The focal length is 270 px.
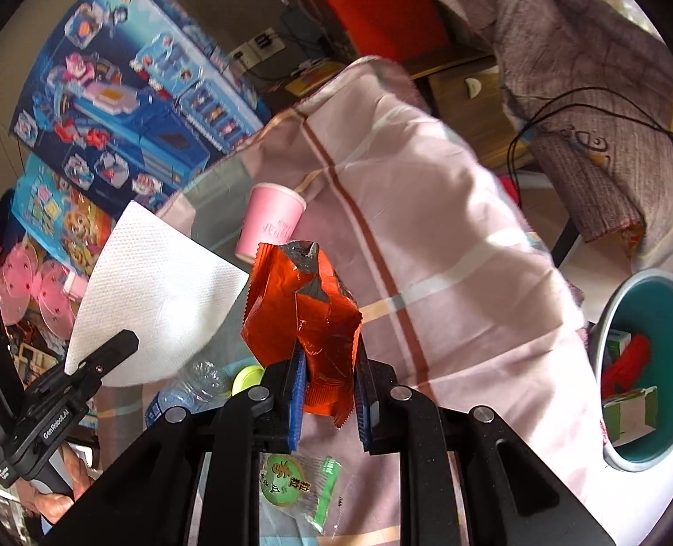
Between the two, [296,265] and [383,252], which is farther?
[383,252]

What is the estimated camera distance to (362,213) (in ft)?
0.975

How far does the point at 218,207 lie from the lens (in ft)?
1.514

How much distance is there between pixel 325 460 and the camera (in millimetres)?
180

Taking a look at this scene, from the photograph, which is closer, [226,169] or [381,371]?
[381,371]

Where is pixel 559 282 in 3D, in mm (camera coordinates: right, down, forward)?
(167, 6, 153)

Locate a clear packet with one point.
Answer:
(302,485)

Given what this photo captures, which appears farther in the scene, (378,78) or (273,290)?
(378,78)

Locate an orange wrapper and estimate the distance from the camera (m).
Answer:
(306, 313), 0.102 m

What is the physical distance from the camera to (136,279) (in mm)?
144

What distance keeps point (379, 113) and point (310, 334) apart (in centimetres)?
30.4

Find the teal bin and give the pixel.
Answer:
[647, 373]

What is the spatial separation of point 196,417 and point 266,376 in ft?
0.098

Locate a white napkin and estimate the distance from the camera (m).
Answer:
(156, 295), 0.162 m

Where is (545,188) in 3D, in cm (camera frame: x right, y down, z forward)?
(68.4, -27.7, 66.6)

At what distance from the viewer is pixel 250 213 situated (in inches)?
11.80

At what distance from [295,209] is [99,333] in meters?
0.243

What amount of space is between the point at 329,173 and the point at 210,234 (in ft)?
0.787

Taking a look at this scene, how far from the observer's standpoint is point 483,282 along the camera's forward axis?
0.198 meters

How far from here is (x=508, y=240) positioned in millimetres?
183

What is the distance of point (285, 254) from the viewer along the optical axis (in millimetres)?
133
